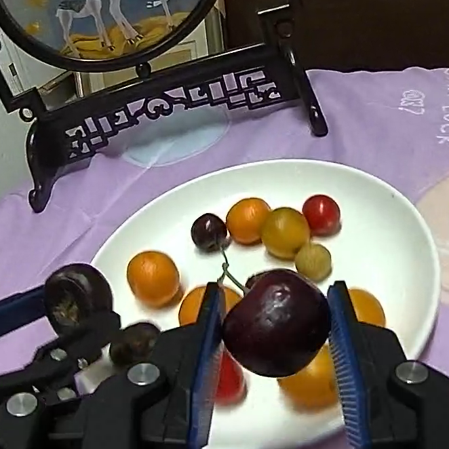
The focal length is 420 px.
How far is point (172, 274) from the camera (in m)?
0.286
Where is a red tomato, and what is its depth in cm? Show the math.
Position in the image: (320, 209)
Opposite edges: (313, 195), (331, 233)
Span in the image = √((331 - 313)² + (233 - 195)²) = 42 px
Physical span ≈ 3.2 cm
Distance = focal length · physical span / span in the image = 420 · 3.2 / 42 = 32.0 cm
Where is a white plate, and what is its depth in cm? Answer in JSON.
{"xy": [384, 247], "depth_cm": 29.1}
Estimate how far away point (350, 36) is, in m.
1.078
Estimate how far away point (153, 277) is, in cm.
27.8
